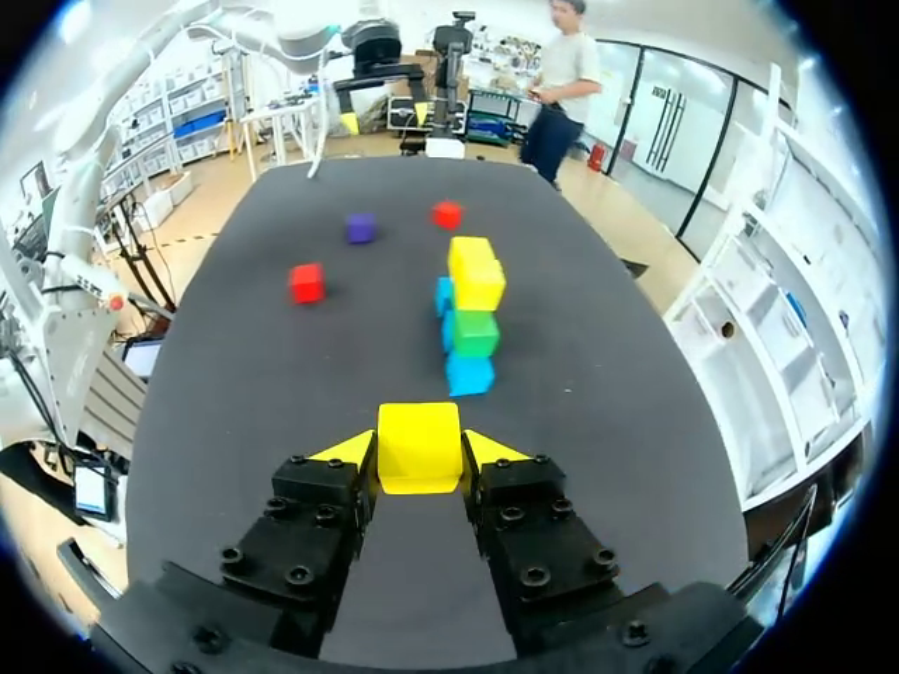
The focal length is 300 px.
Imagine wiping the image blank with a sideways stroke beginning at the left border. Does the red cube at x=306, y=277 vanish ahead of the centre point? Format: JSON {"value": "yes"}
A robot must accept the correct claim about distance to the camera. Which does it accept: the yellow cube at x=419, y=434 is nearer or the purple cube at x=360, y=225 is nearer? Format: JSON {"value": "the yellow cube is nearer"}
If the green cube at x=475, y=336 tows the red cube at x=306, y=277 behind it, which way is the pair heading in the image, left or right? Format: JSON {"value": "right"}
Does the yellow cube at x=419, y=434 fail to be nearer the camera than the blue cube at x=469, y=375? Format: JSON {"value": "no"}
